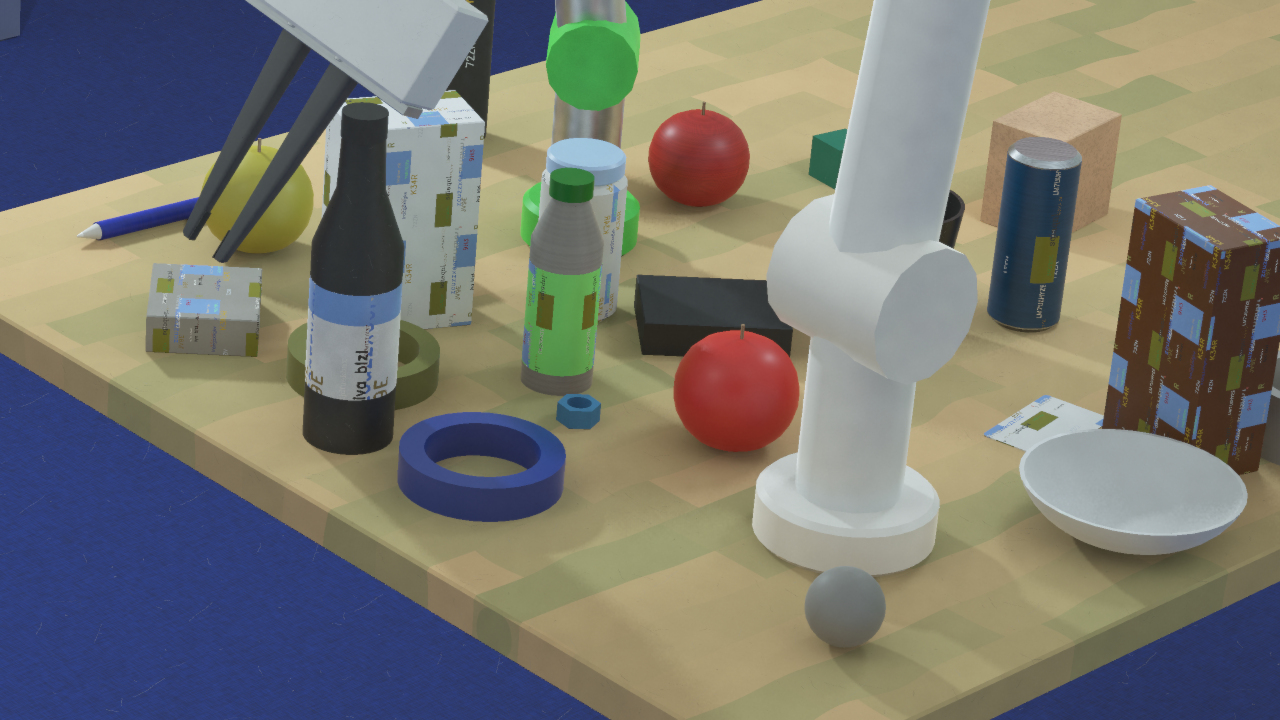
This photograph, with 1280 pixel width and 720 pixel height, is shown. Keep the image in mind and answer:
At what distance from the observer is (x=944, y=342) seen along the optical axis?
244.3 centimetres

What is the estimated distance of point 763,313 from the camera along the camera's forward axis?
276.5cm

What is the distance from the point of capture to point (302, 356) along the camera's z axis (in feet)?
8.685

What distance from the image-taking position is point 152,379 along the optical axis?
2652 mm

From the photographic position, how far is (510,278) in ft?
9.335

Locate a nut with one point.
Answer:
(578,411)

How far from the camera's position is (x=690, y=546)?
2500mm

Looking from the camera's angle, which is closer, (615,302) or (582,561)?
(582,561)

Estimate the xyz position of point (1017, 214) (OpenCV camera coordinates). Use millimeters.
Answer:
(268, -103, 2795)

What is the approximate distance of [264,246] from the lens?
2.823 m

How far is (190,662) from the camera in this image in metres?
3.813

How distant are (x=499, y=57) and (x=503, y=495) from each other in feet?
9.395

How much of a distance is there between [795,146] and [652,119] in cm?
11.9

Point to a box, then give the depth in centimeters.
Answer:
(1198, 325), 258.6 centimeters

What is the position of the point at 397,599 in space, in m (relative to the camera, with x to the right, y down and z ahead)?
(-0.244, 0.241, 3.957)

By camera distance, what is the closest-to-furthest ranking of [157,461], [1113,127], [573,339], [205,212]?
[205,212]
[573,339]
[1113,127]
[157,461]

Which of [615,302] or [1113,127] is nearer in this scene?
[615,302]

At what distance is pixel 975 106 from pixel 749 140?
8.60 inches

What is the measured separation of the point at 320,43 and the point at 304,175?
80.6cm
